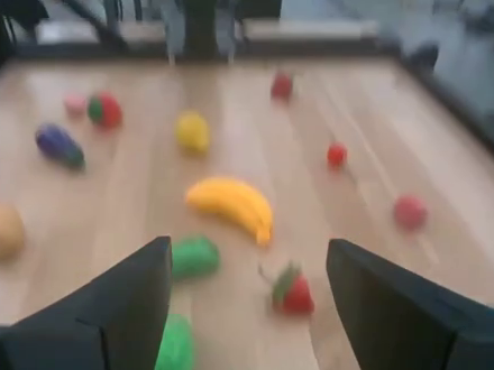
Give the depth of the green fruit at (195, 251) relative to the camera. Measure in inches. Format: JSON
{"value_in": 12.3}
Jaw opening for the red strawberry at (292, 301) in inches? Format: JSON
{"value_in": 1.1}
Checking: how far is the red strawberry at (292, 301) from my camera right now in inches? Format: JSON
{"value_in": 11.3}
